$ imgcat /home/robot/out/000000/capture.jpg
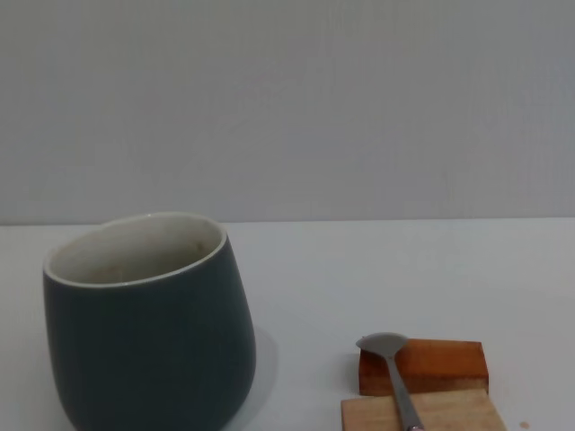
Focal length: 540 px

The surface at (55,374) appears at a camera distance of 25.0 centimetres.
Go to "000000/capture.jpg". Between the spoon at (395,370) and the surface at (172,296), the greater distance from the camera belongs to the spoon at (395,370).
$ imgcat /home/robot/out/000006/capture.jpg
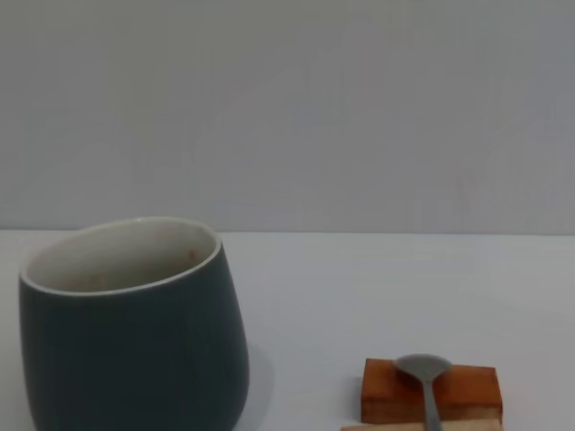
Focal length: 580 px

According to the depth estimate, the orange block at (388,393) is 25.9 centimetres from the camera.
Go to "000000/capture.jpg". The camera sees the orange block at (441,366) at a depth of 26.2 centimetres.
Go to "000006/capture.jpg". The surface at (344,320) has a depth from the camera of 35.3 centimetres.
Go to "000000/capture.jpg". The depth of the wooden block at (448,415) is 21.4 centimetres.
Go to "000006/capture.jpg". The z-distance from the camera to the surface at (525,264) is 41.4 centimetres.
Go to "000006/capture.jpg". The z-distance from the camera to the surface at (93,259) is 27.3 centimetres.
